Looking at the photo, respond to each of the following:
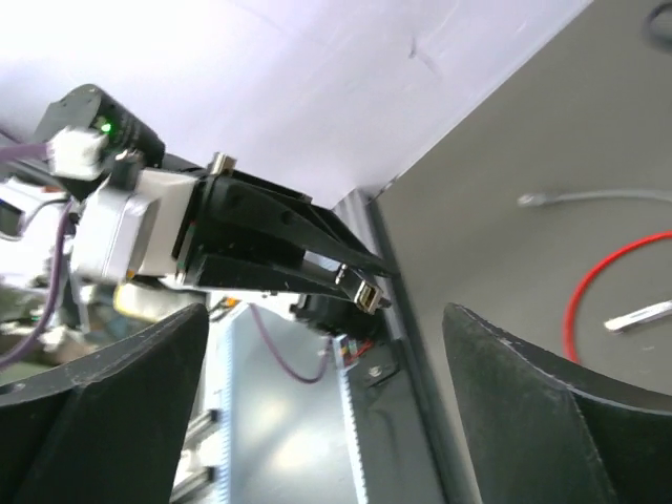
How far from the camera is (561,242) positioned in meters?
0.480

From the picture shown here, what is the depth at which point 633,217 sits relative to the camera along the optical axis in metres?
0.429

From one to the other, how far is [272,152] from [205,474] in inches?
25.60

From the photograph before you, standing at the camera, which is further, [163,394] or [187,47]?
[187,47]

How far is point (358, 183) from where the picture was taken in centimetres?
85.1

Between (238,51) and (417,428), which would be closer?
(417,428)

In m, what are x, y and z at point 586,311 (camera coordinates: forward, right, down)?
(0.431, 0.265, 0.059)

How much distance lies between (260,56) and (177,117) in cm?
18.0

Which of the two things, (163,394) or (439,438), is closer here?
(163,394)

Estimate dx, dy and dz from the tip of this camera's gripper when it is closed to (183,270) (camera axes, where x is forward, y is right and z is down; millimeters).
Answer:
(86, -84, -12)

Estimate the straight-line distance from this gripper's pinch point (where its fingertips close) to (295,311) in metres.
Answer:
0.425

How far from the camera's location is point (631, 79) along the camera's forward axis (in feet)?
1.604

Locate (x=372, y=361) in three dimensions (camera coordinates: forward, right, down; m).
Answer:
(0.625, 0.055, 0.161)

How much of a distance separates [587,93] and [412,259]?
1.066 ft

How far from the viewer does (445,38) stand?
66.1 cm

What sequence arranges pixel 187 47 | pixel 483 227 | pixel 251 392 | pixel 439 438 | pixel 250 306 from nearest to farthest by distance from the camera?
pixel 439 438 < pixel 483 227 < pixel 187 47 < pixel 251 392 < pixel 250 306

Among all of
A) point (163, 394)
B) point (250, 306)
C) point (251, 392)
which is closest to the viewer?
point (163, 394)

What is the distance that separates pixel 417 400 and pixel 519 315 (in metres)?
0.176

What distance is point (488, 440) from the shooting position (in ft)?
0.349

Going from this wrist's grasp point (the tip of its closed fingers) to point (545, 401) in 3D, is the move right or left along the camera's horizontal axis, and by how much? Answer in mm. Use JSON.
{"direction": "right", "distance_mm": 44}

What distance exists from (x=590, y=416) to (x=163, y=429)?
0.099 meters

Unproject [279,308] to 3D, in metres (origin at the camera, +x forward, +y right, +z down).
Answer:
(0.574, -0.078, 0.073)

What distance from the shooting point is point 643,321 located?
0.388m

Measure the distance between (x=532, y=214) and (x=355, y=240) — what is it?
0.335m

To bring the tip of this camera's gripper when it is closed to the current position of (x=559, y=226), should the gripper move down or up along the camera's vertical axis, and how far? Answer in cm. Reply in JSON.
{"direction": "up", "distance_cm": 5.5}

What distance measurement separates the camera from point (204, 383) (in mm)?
1030

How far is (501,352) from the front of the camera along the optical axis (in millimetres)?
99
